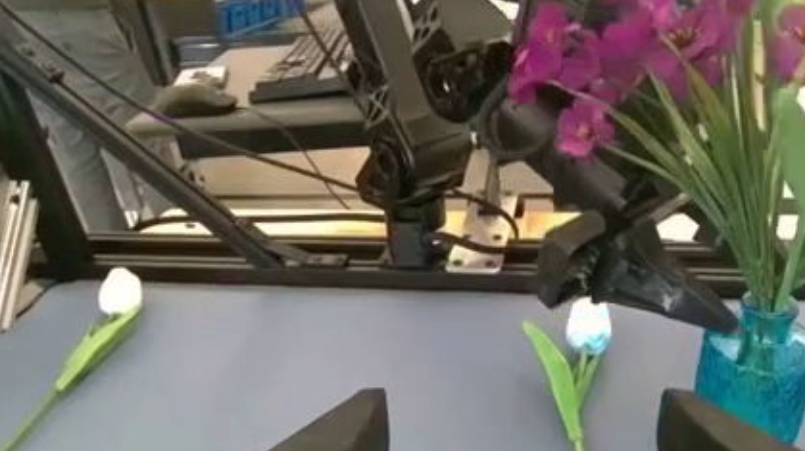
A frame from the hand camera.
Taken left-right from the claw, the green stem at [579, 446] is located 5.8 cm to the right.
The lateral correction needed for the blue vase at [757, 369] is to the right.
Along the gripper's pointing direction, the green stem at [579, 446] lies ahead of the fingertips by 25.0 cm.
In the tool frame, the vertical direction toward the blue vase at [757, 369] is down.
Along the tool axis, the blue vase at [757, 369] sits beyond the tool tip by 21.1 cm.
